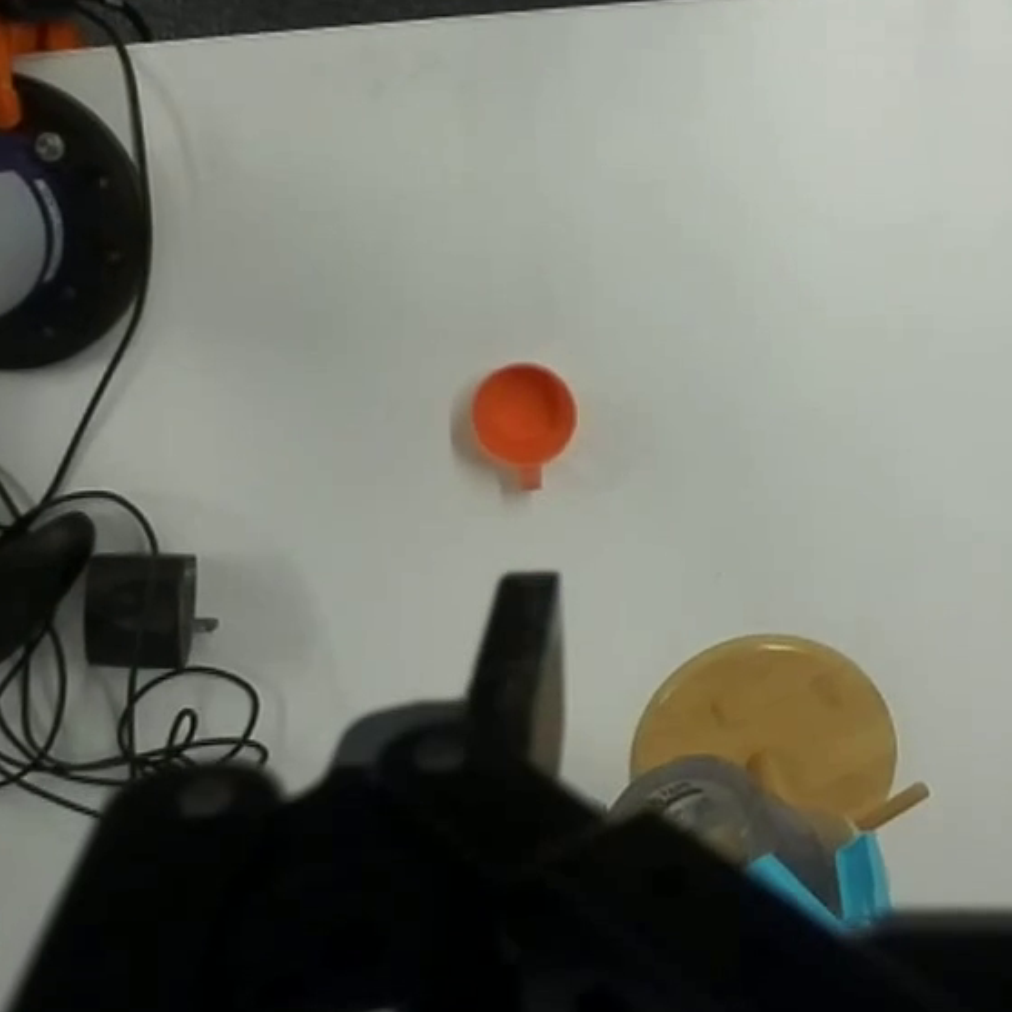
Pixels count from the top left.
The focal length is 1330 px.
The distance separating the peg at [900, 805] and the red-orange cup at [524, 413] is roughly three hundred forty-four millimetres.
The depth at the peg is eight hundred thirty-five millimetres.
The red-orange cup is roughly sixty-one millimetres across.
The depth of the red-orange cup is seven hundred fifty millimetres.
